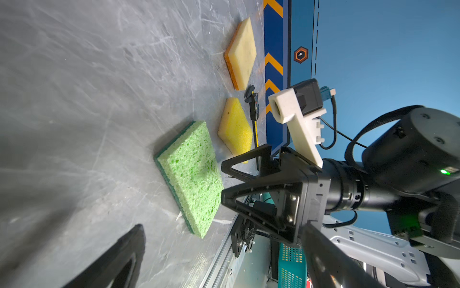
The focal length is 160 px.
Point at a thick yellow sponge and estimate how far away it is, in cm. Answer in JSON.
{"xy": [240, 53], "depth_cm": 27.8}
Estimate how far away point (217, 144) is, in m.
0.256
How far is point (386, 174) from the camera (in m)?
0.158
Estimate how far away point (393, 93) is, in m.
0.473
